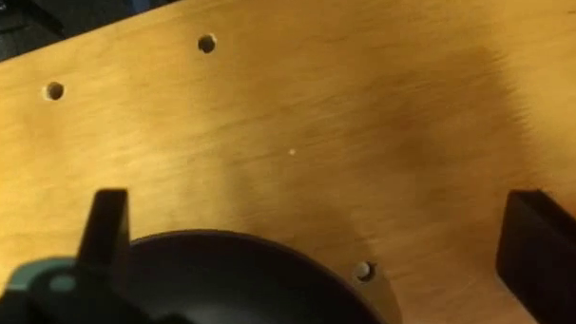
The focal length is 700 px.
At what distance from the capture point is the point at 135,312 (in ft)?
0.34

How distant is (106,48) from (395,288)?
7.24 inches

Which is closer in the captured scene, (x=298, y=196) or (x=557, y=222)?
(x=557, y=222)

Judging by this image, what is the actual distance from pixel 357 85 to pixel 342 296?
11.2 centimetres

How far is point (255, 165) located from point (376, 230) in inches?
2.56

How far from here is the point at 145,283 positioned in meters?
0.31

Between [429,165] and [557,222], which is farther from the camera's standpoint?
[429,165]

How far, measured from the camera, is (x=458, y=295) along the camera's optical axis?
338 millimetres

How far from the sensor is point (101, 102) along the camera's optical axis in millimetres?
346

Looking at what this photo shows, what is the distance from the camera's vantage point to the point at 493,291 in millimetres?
338

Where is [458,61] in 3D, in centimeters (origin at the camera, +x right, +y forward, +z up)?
(7.9, 34.3, 4.8)

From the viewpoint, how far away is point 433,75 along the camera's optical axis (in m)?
0.34

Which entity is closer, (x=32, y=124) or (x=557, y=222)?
(x=557, y=222)

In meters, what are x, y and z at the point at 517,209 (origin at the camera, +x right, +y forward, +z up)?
(0.049, 0.162, -0.010)

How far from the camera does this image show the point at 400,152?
1.122ft

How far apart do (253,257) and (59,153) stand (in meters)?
0.12

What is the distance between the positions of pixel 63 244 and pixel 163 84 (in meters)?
0.10

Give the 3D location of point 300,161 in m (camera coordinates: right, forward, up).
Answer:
(0.005, 0.343, 0.001)

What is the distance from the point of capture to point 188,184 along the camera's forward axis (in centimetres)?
34.3

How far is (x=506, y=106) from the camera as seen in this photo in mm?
342

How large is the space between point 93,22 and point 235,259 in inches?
36.39
